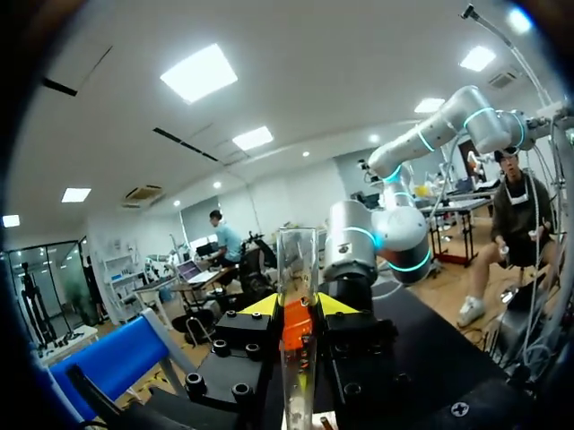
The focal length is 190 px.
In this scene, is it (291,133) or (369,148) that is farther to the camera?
(369,148)

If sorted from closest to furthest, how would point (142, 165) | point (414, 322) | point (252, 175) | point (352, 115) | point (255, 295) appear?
1. point (414, 322)
2. point (255, 295)
3. point (142, 165)
4. point (352, 115)
5. point (252, 175)

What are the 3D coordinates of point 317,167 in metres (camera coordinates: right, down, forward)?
(0.609, -1.635, 5.246)

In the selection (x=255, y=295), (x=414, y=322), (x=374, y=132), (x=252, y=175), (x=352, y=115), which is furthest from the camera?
(x=252, y=175)

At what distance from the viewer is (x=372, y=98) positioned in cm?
245.4

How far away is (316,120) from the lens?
117.88 inches

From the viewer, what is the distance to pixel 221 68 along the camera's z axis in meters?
1.182

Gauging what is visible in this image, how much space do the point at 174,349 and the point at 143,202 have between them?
16.196ft

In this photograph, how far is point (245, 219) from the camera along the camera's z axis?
5.357m

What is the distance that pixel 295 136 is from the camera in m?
3.481

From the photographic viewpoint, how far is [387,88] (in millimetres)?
2153

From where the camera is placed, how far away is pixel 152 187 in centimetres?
308.6

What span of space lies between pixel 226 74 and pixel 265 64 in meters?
0.412

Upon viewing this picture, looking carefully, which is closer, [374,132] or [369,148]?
[374,132]

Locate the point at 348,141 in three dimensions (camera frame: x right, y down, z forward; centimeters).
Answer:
(127.2, -202.7, 425.6)

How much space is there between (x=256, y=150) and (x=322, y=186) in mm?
2339

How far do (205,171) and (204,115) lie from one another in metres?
1.937

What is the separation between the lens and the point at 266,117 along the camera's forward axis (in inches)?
97.61

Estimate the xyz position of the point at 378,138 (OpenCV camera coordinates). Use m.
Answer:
(2.184, -2.312, 4.416)

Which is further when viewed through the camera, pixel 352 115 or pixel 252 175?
pixel 252 175

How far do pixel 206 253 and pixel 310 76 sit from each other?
540.4 cm

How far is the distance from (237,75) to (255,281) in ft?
6.858

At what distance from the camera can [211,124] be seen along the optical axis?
6.945ft
